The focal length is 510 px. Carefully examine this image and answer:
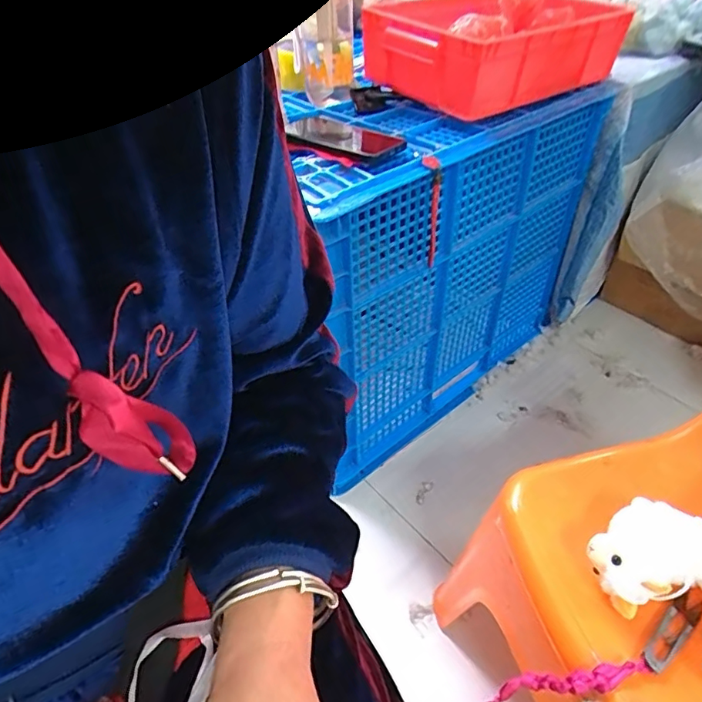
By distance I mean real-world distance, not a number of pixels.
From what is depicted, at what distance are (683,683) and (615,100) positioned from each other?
826mm

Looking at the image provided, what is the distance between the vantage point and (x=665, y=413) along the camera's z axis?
1028mm

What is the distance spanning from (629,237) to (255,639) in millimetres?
1011

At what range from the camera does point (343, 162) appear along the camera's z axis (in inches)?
23.97

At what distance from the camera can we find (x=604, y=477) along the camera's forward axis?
1.743 ft

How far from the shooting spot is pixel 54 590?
0.858ft

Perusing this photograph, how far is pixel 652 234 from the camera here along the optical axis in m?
0.957

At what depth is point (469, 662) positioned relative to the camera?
693 millimetres

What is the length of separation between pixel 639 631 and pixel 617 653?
34mm

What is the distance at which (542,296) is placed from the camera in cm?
105.3

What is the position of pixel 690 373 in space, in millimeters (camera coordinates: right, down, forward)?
(718, 47, 1074)

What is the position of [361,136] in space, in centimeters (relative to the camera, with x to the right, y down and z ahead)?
(1.7, -35.1, 84.2)

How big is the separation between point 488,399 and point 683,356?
17.79 inches

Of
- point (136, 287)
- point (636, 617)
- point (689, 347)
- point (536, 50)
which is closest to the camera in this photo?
point (136, 287)

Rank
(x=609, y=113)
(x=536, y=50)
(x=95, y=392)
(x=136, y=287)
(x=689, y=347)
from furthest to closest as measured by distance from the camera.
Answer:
(x=689, y=347)
(x=609, y=113)
(x=536, y=50)
(x=136, y=287)
(x=95, y=392)

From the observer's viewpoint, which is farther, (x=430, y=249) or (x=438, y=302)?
(x=438, y=302)

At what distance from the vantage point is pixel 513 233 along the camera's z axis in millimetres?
832

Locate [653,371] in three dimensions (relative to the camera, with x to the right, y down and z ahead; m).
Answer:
(0.651, 0.045, 1.092)

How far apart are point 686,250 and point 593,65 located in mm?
424

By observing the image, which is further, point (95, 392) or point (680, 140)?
point (680, 140)

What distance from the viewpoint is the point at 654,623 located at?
0.428 meters

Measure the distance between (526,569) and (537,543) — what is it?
2.7 centimetres

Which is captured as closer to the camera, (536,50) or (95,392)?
(95,392)
